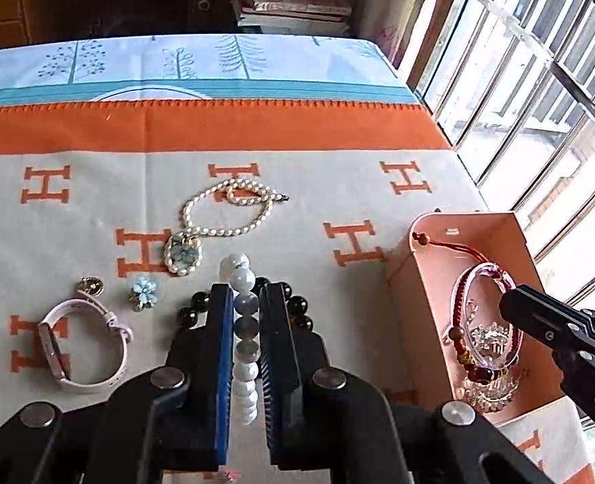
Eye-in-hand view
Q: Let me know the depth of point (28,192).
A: About 30.6 cm.
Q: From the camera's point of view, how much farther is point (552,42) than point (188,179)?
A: About 27.2 cm.
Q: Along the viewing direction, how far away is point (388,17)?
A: About 72.3 cm.
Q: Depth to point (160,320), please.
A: About 28.1 cm.
